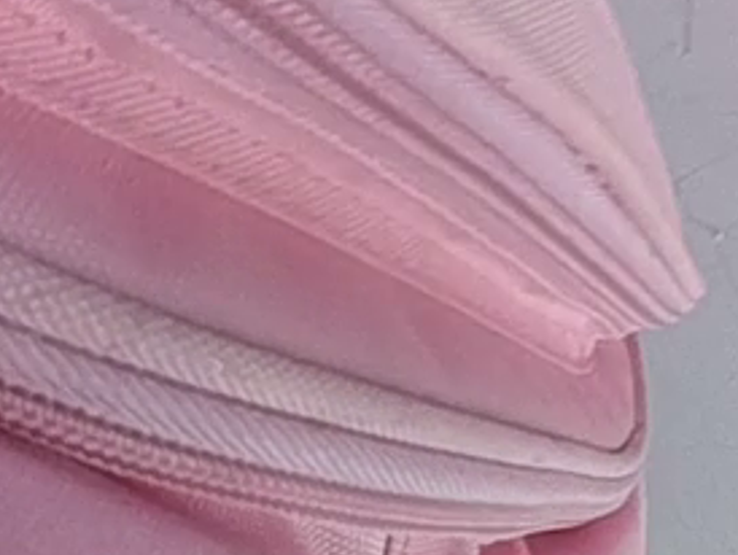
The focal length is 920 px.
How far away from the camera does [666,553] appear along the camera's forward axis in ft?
2.12

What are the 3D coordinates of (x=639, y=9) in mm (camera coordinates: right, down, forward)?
(187, -183, 594)

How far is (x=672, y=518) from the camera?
63.9cm

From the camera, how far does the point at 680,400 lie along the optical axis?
62.3cm

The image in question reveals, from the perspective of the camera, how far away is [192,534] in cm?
9.1

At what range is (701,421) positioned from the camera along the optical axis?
61.6cm

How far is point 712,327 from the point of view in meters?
0.60

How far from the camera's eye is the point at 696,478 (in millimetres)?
623

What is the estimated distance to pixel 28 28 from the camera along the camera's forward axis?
0.329 ft

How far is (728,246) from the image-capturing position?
1.920 ft
